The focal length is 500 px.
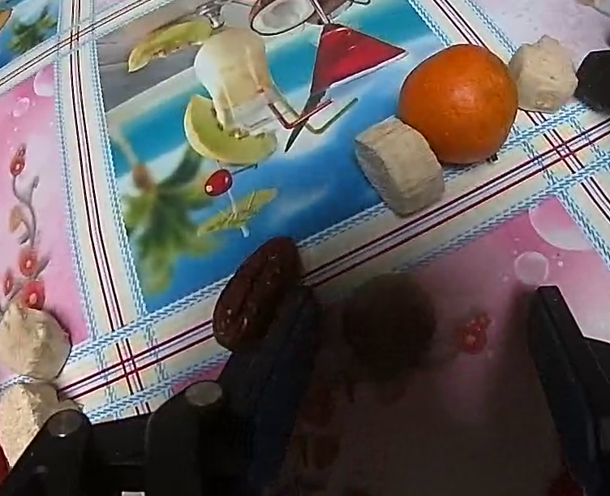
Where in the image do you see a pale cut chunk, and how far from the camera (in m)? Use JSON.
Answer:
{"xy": [401, 166], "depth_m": 0.120}

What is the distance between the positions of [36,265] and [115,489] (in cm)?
10.3

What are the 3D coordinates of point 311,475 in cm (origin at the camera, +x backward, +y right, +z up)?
(-11.7, -0.1, -5.7)

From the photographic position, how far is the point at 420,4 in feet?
0.541

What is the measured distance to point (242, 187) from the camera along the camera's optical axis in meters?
0.151

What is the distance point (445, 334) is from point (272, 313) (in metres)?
0.044

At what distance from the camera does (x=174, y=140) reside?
0.163 meters

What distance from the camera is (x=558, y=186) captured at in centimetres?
12.9

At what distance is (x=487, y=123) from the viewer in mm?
116

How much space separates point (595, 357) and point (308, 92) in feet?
0.391

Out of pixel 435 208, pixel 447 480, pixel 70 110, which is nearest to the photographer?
pixel 447 480

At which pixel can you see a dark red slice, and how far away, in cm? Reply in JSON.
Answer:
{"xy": [261, 292], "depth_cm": 12.3}

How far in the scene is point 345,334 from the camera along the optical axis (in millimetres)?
128

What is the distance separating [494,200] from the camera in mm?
132

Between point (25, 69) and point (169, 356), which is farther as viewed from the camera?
point (25, 69)

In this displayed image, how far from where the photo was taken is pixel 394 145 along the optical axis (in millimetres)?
120

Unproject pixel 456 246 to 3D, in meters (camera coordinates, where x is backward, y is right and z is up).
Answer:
(-0.130, 0.040, 0.000)

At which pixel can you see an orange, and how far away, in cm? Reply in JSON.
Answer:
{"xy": [460, 103], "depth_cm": 11.5}

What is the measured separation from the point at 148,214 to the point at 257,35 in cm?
7.7
